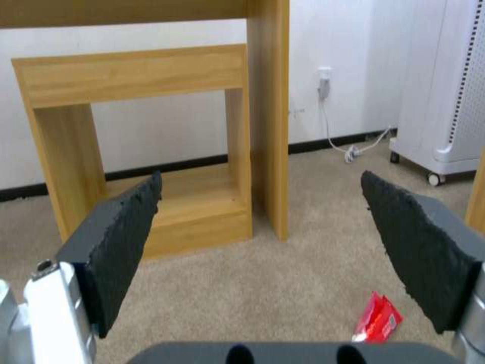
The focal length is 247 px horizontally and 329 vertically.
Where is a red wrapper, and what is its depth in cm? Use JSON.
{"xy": [377, 317], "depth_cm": 56.2}
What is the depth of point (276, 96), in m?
0.743
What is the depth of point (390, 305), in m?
0.595
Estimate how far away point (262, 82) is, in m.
0.864
